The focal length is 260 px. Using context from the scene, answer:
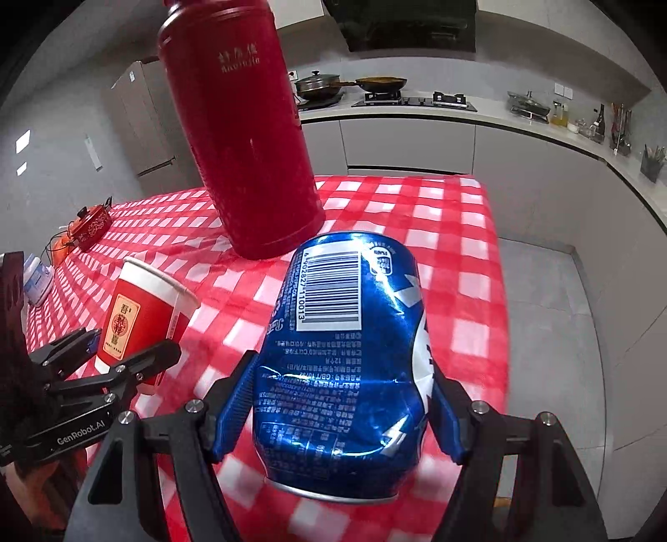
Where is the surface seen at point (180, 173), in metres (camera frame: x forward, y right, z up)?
(1.731, -1.325, 0.972)

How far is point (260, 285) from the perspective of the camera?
26.1 cm

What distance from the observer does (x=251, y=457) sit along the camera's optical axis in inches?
5.81

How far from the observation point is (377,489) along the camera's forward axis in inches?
2.52

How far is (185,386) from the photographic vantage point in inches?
7.60

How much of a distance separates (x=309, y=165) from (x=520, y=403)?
1.165 metres

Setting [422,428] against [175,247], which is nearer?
[422,428]

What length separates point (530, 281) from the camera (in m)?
1.188

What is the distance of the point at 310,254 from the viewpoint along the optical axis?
0.113m

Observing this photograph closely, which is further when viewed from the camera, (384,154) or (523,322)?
(384,154)

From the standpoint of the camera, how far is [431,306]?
8.23 inches

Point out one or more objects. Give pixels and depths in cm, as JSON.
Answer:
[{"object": "tall red flask", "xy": [246, 138], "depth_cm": 20.0}, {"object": "dented blue can", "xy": [346, 355], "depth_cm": 8.9}]

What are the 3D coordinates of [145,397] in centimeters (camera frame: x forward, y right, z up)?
(18.8, -19.2, -11.1)

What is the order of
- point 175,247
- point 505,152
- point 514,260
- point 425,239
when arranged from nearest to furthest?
1. point 425,239
2. point 175,247
3. point 505,152
4. point 514,260

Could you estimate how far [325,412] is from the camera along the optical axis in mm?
78

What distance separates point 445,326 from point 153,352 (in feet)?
0.696

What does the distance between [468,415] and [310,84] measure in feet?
6.134

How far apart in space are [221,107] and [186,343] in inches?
9.13
